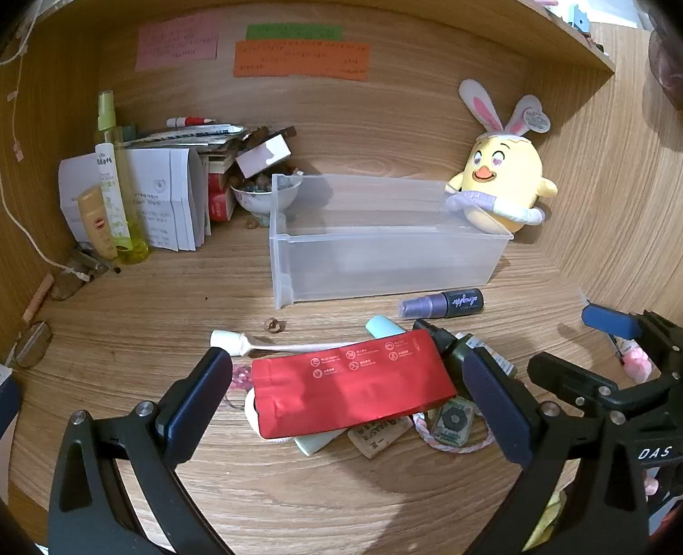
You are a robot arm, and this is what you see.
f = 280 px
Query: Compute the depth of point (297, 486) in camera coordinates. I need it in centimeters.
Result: I'd say 13.5 centimeters.
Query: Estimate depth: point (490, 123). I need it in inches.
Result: 15.0 inches or so.
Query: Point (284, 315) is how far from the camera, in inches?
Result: Approximately 9.9 inches.
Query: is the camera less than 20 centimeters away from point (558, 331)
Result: no
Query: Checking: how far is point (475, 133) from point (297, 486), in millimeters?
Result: It's about 571 millimeters.
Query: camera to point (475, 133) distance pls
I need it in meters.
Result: 0.429 meters from the camera.
